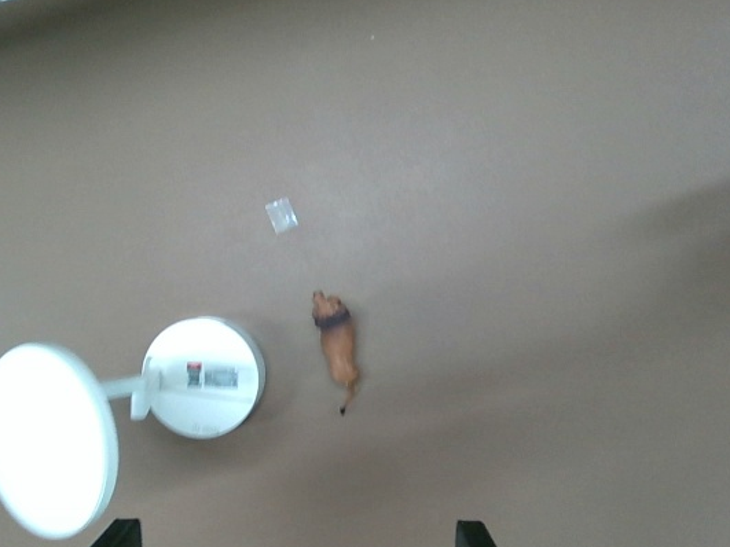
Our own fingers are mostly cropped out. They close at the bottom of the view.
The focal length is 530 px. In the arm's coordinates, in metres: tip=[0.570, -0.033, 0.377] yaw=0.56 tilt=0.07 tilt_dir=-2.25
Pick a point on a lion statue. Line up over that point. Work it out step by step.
Lion statue: at (338, 348)
Going straight down, the gripper lands at: (348, 356)
Gap right in the image: about -0.009 m
Gap up in the image: about 0.009 m
Image right, in the arm's axes = (cos(yaw), sin(yaw)) = (cos(0.56), sin(0.56)) = (0.847, 0.531)
Image up, in the arm's axes = (-sin(yaw), cos(yaw)) = (-0.531, 0.847)
Move = gap right * image right + gap up * image up = -0.009 * (0.847, 0.531) + 0.009 * (-0.531, 0.847) = (-0.012, 0.003) m
Goal = tip + move = (0.570, -0.033) + (-0.012, 0.003) = (0.558, -0.030) m
Length of the move = sqrt((-0.012)^2 + 0.003^2) = 0.012 m
Lined up before the move (within 0.02 m)? 0.012 < 0.02, so yes
